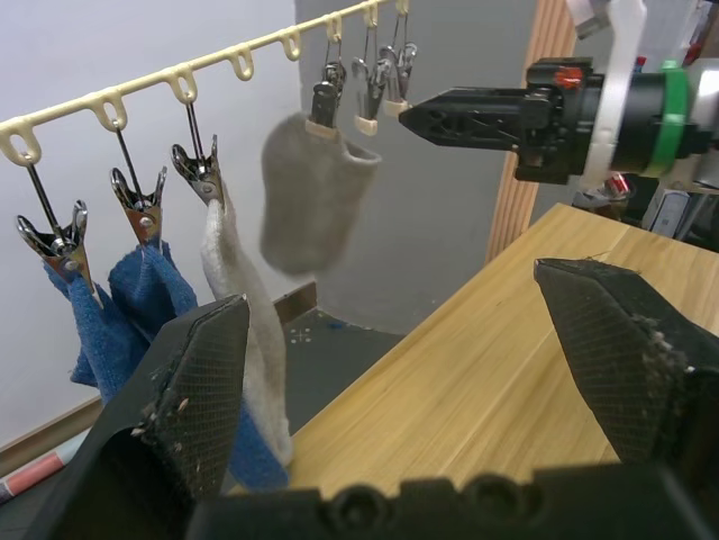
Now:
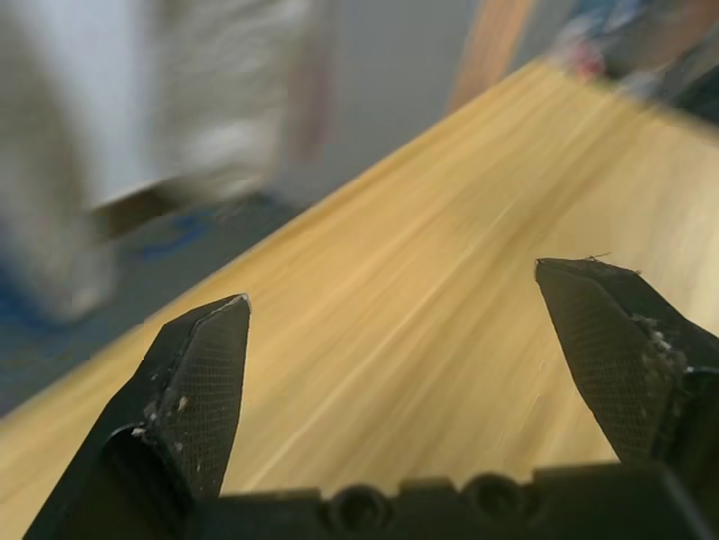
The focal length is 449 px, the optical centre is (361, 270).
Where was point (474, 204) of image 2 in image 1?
[499, 345]
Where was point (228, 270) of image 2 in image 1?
[322, 415]
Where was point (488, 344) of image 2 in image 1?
[520, 460]
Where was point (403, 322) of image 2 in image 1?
[453, 446]
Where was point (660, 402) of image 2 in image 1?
on the gripper
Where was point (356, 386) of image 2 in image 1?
hidden
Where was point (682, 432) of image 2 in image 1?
on the gripper
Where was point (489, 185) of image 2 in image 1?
[509, 328]
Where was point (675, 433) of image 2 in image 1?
on the gripper
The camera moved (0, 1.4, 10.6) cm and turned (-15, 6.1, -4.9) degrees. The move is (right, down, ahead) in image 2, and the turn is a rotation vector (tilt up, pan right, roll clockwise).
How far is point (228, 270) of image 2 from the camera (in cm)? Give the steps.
In image 1: (322, 415)
Lens distortion: small
With the camera's turn undone = (322, 415) rotated by (15, -6.1, 4.9) degrees = (269, 288)
Parallax in x = 269 - 228 = 41 px
Pixels from centre = 269 - 361 = -92 px
Depth = (focal length × move right - pixels from centre × move ahead) / parallax = (449 × 0 - (-92) × 10.6) / 41 = (0 - (-975.2)) / 41 = 975.2 / 41 = 23.8 cm
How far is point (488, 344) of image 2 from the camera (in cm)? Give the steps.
In image 1: (520, 460)
Lens distortion: small
With the camera's turn undone = (520, 460) rotated by (15, -6.1, 4.9) degrees = (448, 339)
Parallax in x = 448 - 488 = -40 px
Pixels from centre = 448 - 361 = 87 px
Depth = (focal length × move right - pixels from centre × move ahead) / parallax = (449 × 0 - 87 × 10.6) / (-40) = (0 - 922.2) / (-40) = -922.2 / (-40) = 23.1 cm
